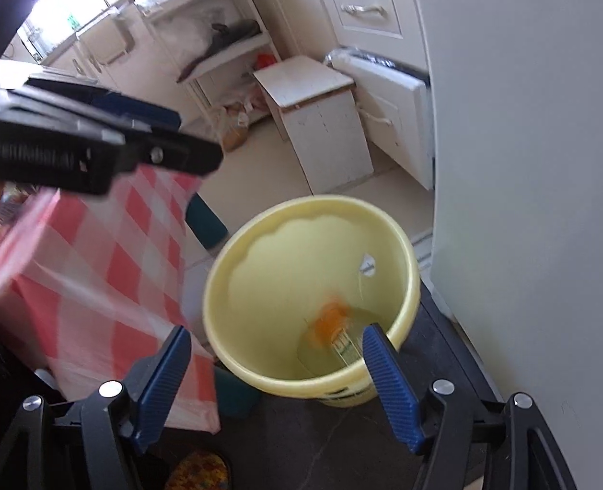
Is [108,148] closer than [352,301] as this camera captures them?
Yes

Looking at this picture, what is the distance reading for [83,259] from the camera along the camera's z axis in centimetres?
21.7

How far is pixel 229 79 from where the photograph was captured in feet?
3.583

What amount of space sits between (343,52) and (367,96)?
130mm

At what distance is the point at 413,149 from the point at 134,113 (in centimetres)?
47.7

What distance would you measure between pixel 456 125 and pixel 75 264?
1.100ft

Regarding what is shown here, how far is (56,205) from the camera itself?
202mm

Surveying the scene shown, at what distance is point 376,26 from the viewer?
1.315ft

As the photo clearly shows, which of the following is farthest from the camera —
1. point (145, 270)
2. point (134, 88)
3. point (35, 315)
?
point (134, 88)

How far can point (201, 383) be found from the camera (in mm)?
283

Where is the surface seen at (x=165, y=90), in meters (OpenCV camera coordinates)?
(-0.566, -0.672, 1.043)

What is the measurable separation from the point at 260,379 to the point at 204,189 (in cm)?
81.3

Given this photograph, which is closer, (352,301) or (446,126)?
(446,126)

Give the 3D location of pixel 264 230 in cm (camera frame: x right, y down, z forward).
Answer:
(-4.5, -1.8, 35.2)

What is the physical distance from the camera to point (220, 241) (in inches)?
29.38

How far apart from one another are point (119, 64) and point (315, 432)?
139.6 cm

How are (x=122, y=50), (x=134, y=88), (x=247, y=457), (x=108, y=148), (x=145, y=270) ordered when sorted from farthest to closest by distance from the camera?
(x=134, y=88) → (x=122, y=50) → (x=247, y=457) → (x=145, y=270) → (x=108, y=148)

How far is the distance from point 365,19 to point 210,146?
49.7 cm

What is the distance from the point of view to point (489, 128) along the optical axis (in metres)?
0.157

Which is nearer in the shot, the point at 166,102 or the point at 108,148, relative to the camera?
the point at 108,148

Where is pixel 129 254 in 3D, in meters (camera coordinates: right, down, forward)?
(-0.202, 0.010, 0.306)

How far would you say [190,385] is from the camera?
0.265 metres

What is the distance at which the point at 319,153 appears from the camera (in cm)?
65.5
